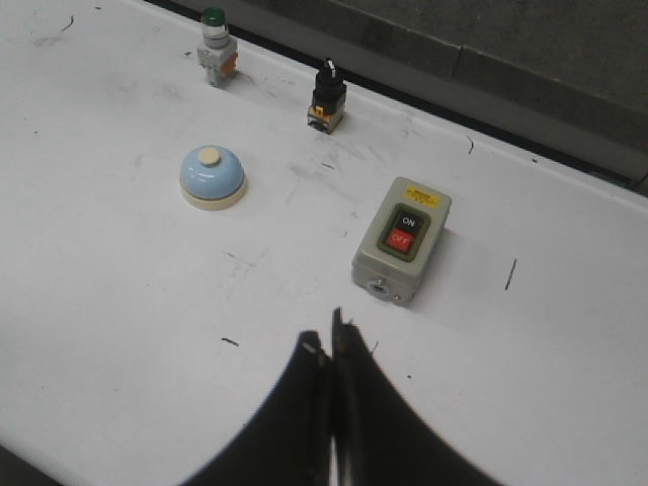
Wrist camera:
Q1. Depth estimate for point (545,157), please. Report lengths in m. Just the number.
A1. 0.551

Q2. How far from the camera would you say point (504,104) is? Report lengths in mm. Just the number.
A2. 527

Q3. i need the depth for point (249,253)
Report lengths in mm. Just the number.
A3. 451

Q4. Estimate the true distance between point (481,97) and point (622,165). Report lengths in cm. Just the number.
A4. 16.0

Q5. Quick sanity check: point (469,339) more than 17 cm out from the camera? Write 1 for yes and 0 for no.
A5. 1

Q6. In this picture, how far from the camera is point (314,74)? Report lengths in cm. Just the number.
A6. 59.5

